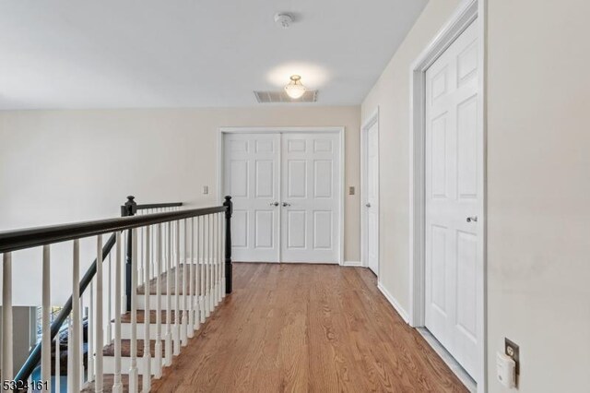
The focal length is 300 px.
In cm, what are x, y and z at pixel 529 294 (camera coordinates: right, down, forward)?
(87, 36, 111)

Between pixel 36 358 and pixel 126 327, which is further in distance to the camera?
pixel 126 327

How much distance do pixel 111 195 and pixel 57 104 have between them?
57.5 inches

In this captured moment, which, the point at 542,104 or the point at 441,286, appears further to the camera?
the point at 441,286

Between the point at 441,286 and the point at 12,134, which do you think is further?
the point at 12,134

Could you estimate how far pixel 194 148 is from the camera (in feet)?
14.5

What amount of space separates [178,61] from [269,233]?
8.34ft

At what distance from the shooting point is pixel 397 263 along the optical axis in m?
2.66

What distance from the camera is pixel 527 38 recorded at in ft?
3.65

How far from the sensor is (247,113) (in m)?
4.41

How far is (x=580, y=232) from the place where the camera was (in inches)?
36.1

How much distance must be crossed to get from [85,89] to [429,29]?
3.92 m

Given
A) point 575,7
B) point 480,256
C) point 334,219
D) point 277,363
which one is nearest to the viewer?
point 575,7

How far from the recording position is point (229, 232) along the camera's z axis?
3055mm

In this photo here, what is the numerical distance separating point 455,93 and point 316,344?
1815mm

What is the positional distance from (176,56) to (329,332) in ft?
9.21

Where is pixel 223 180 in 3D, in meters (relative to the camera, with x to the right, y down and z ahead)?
(-1.06, -0.24, 4.44)

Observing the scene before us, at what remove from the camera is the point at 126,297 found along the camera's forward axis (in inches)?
115

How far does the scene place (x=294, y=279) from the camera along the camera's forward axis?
357 centimetres

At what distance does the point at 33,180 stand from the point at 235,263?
3.29 metres

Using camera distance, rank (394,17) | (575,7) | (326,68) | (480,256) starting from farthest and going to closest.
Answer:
(326,68) > (394,17) > (480,256) > (575,7)

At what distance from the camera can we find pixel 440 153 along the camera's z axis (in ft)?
6.63

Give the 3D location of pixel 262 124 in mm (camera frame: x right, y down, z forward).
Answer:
(-482, -1066, 4398)
